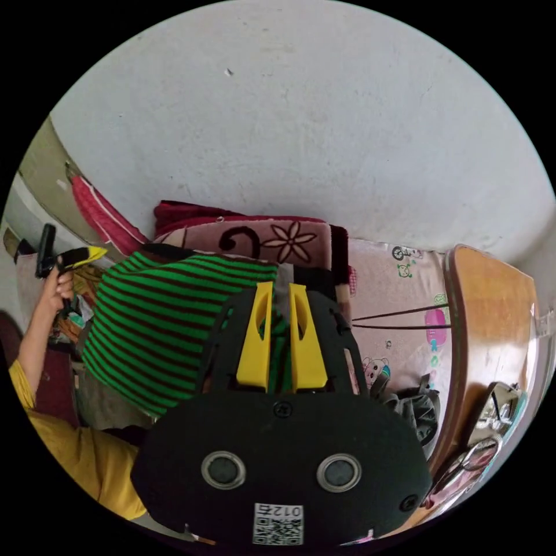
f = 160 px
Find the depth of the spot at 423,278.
624 millimetres
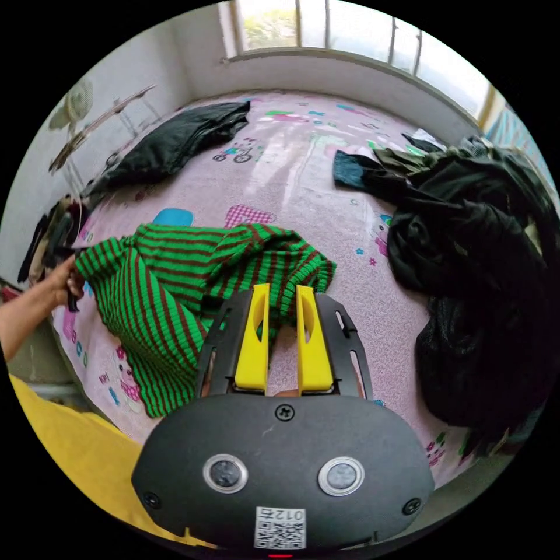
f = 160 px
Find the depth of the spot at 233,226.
343 millimetres
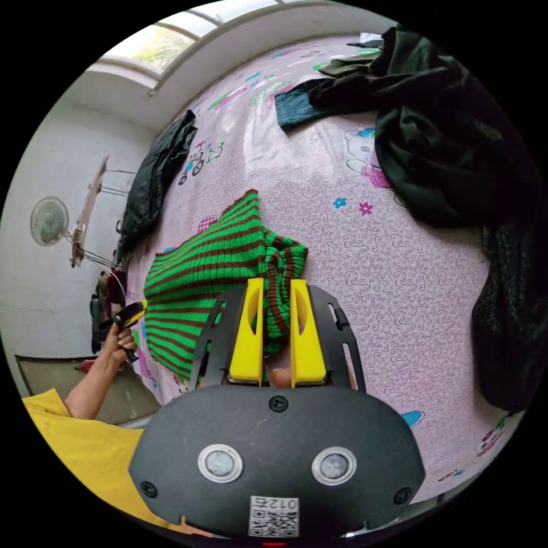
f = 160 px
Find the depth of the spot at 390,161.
143 millimetres
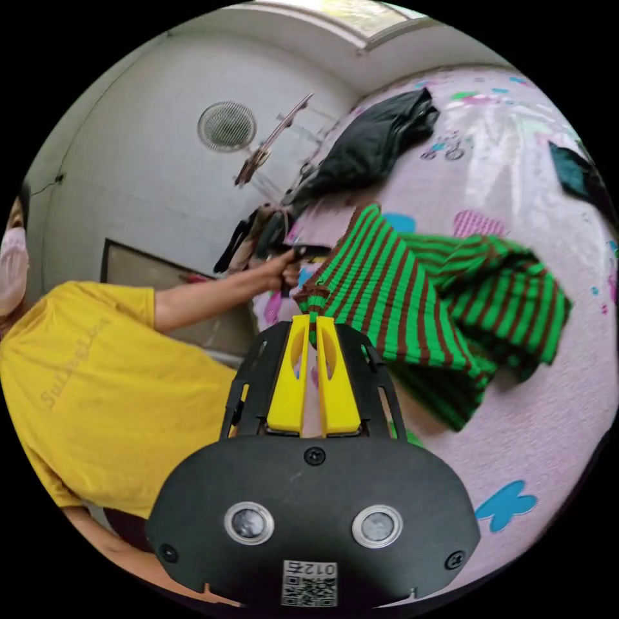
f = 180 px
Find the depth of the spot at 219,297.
430 millimetres
